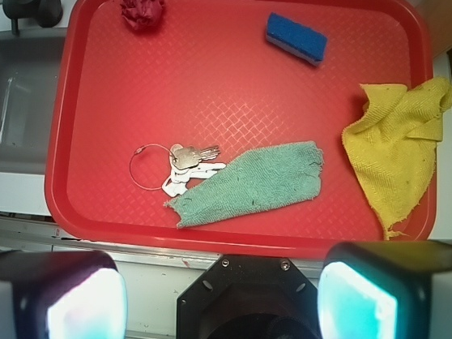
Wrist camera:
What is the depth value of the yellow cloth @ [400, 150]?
About 10.4 in
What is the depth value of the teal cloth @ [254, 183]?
About 10.8 in
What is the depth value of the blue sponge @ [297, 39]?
About 11.2 in
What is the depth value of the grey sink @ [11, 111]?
About 12.1 in
